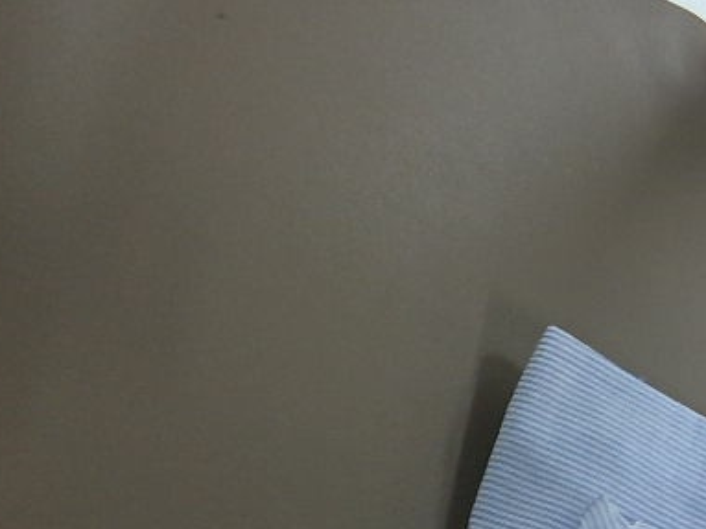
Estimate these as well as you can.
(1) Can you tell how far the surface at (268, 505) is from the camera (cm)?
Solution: 28 cm.
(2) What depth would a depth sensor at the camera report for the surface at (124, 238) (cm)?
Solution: 30 cm.
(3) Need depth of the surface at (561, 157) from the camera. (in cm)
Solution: 38 cm.
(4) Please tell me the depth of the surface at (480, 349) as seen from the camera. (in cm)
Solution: 33 cm.
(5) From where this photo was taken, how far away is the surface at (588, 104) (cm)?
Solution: 40 cm.
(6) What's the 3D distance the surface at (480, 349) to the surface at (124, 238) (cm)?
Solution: 14 cm.
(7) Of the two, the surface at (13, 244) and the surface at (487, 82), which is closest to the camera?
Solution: The surface at (13, 244).
